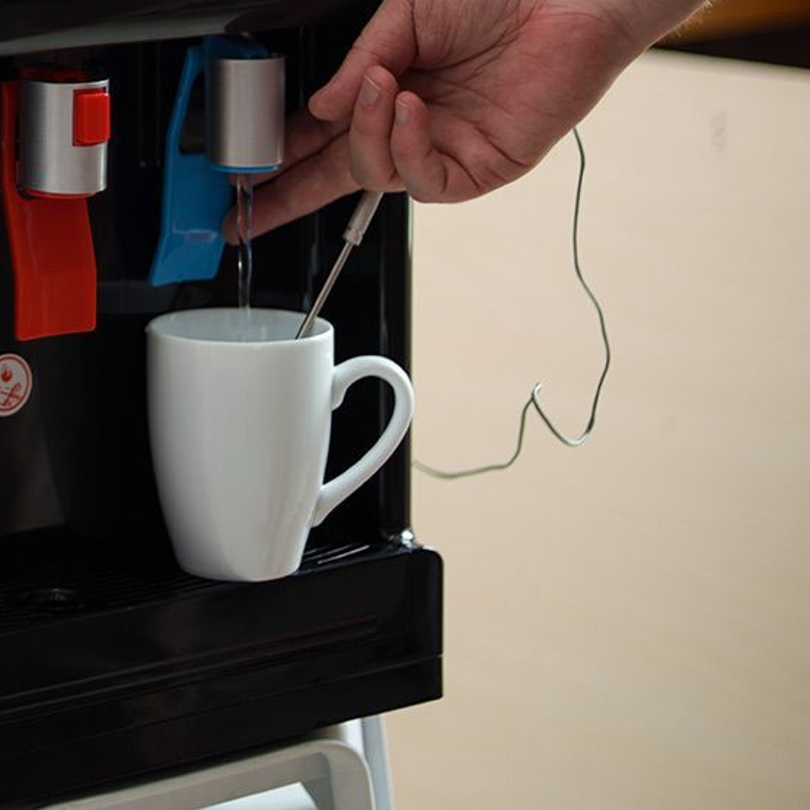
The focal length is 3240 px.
[request] Give me the range from the camera to the thermometer probe. In m, please. Tell me briefly.
[reply] Maybe 1.36 m.
[request] What's the z-distance of the white ceramic mug from the camera in m? Tell me briefly.
[reply] About 1.30 m from the camera.
[request] the spot at pixel (574,200) further than 4 m from cam
[reply] no
